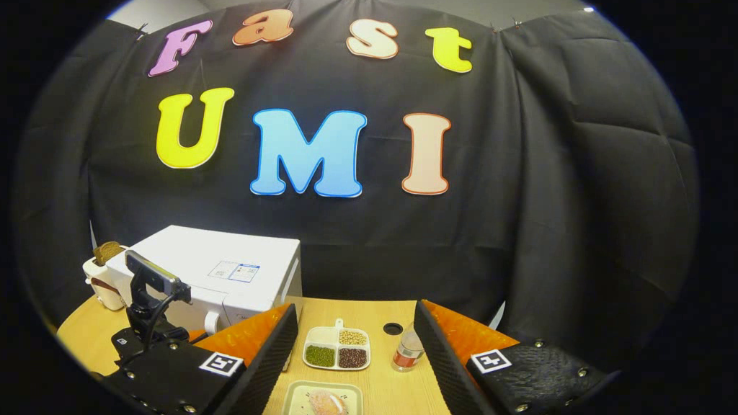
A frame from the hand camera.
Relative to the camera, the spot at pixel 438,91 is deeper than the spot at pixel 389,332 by 11 cm.
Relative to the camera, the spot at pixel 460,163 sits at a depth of 72 cm.
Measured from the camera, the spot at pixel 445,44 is 61 cm away.
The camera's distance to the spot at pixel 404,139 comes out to 67 cm.
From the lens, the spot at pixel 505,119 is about 63 cm away.
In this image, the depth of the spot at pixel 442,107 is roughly 67 cm.
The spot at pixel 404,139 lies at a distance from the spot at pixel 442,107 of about 19 cm.
